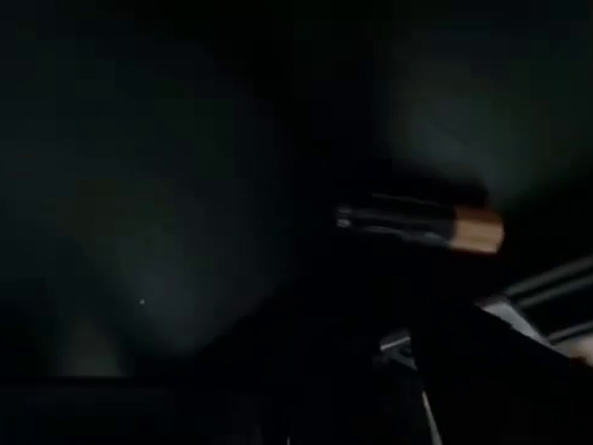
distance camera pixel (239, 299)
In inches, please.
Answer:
Along the camera's viewing axis, pixel (239, 299) is 6.2 in out.
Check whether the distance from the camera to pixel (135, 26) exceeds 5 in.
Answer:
Nope.
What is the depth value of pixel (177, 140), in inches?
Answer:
From the lens, pixel (177, 140) is about 4.0 in away.
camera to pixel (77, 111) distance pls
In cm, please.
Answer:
In this image, the depth of pixel (77, 111) is roughly 9.5 cm.
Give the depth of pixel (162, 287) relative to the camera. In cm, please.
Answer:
The estimated depth of pixel (162, 287) from the camera is 15.1 cm.
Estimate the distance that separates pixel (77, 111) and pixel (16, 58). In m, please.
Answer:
Between pixel (77, 111) and pixel (16, 58), the distance is 0.015 m.
